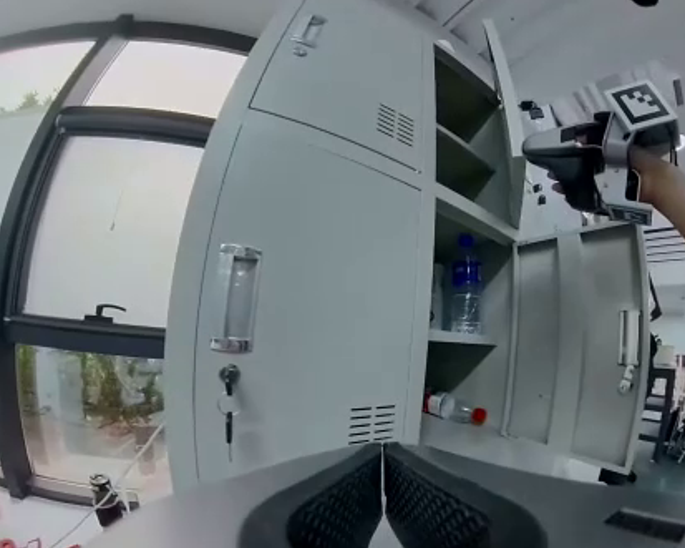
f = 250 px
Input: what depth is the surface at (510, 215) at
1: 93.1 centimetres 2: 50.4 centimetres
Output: 2
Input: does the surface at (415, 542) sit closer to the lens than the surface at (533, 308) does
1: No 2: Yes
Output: 2
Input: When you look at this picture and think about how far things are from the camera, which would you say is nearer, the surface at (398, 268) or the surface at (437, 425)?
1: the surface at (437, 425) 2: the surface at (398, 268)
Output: 2
